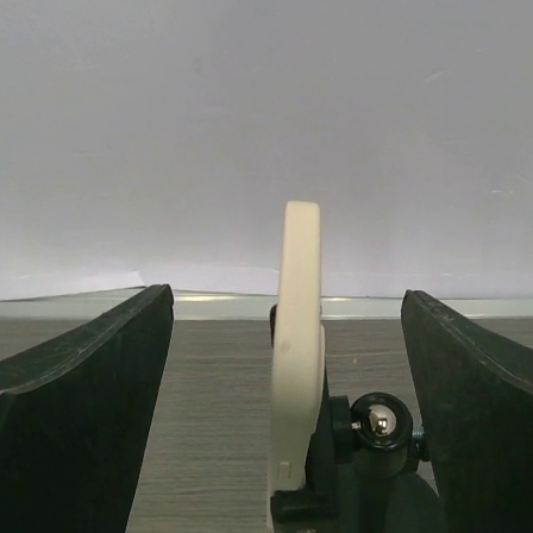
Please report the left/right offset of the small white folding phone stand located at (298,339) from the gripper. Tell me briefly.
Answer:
0.4 centimetres right, more or less.
